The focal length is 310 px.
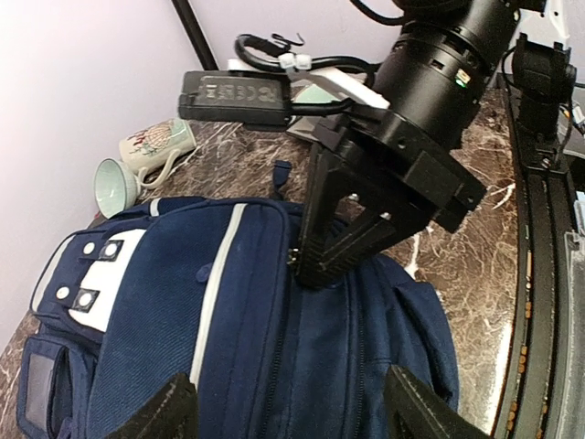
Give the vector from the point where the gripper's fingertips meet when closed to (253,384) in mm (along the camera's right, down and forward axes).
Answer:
(-20, 37, 65)

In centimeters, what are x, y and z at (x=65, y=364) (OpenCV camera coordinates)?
(-19.7, 12.9, 21.3)

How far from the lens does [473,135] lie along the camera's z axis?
390 mm

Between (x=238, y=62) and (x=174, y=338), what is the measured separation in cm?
17.4

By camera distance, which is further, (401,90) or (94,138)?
(94,138)

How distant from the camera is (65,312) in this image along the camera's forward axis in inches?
9.52

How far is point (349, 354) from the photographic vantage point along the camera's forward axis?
0.165m

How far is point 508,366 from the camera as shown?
199 mm

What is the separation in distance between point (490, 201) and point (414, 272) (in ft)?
0.439

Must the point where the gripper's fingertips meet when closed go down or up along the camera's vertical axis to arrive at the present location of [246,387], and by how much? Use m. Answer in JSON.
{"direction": "down", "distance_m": 0.039}

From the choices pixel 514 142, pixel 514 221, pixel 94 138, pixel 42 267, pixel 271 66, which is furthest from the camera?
pixel 94 138

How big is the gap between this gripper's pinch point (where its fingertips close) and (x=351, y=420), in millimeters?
78

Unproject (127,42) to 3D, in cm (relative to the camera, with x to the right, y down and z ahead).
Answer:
(-36.6, -41.5, 58.6)

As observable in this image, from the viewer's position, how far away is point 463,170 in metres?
0.118

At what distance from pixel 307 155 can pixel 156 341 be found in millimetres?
355

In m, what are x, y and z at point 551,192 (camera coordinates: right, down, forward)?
(0.321, -0.034, 0.280)

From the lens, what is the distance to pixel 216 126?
2.128ft

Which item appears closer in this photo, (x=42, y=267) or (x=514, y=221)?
(x=514, y=221)

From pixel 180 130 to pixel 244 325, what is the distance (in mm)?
470

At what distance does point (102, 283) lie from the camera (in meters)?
0.252

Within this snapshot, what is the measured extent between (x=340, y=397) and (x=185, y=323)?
11.4 cm

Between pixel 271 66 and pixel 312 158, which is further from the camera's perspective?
pixel 312 158

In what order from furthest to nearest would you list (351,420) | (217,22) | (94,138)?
(217,22)
(94,138)
(351,420)

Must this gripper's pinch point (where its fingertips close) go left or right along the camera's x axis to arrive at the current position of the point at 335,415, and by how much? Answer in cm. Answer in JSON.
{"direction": "right", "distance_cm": 2.5}

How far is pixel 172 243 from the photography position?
0.249 metres

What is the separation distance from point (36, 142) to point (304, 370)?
2.044 ft

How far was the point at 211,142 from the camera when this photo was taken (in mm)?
607
